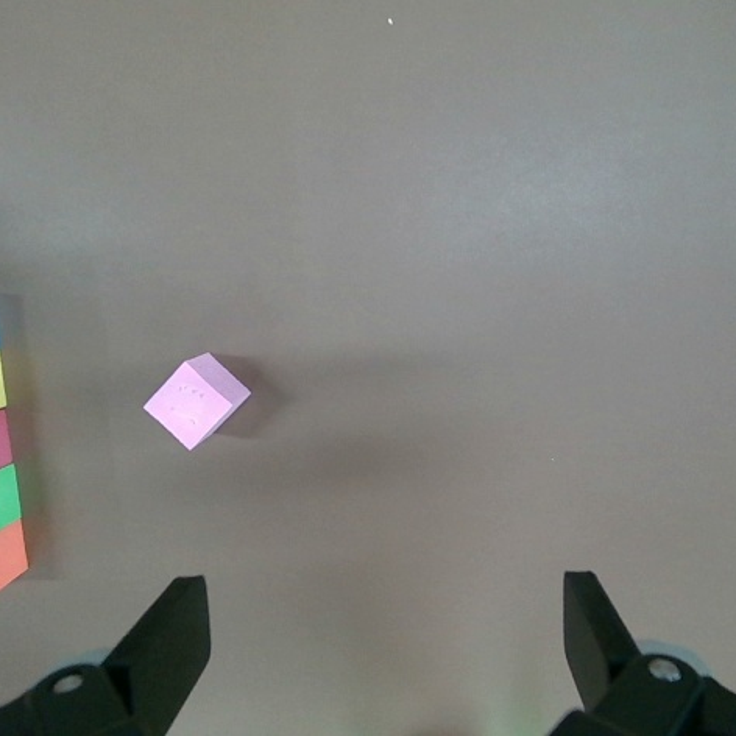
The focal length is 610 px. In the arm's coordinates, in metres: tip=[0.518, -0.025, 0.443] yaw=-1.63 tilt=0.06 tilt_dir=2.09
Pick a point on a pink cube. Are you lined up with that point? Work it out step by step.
Pink cube: at (201, 393)
Where the gripper would land: (432, 357)
Gap right in the picture ~ -0.212 m
Gap up in the picture ~ -0.024 m
Picture right, in the arm's axes = (cos(yaw), sin(yaw)) = (cos(-1.63), sin(-1.63)) = (-0.059, -0.998)
Picture up, in the arm's axes = (-sin(yaw), cos(yaw)) = (0.998, -0.059)
Move = gap right * picture right + gap up * picture up = -0.212 * (-0.059, -0.998) + (-0.024) * (0.998, -0.059) = (-0.011, 0.213) m
Target = tip + move = (0.518, -0.025) + (-0.011, 0.213) = (0.507, 0.188) m
Length of the move = sqrt((-0.011)**2 + 0.213**2) = 0.213 m
Lined up (within 0.02 m)? 0.213 >= 0.02, so no
